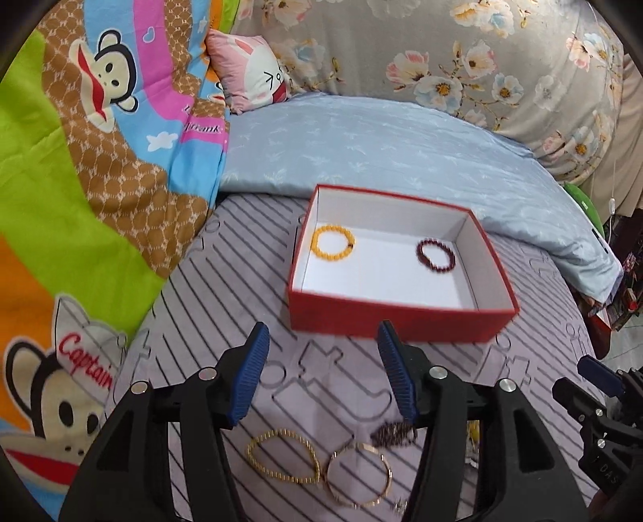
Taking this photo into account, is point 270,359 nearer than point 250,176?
Yes

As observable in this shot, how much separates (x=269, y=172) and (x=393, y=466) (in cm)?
42.7

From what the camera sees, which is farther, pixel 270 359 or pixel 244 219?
pixel 244 219

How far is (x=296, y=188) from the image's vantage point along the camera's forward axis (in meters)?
0.374

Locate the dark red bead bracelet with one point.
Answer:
(436, 256)

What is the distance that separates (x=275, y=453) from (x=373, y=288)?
0.202m

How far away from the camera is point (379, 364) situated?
0.707 feet

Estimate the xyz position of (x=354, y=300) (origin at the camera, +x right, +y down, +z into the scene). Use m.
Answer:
(0.025, 0.030, 0.188)

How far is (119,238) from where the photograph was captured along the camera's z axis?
0.237 meters

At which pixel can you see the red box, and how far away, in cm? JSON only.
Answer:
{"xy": [402, 321], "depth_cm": 20.3}

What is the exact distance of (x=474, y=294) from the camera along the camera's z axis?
276 mm

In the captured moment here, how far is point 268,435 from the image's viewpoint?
0.535ft

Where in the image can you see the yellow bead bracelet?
(332, 244)

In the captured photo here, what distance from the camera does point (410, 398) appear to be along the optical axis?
6.8cm

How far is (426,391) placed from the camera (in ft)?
0.227

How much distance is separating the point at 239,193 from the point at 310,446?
387mm

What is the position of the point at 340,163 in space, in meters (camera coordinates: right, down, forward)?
(0.036, -0.180, 0.431)

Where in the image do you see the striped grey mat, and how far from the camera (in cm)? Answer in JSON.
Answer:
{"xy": [249, 281], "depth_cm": 27.3}

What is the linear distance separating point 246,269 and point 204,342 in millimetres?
102

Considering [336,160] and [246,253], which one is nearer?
[246,253]

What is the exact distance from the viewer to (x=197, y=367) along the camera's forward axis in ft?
0.643
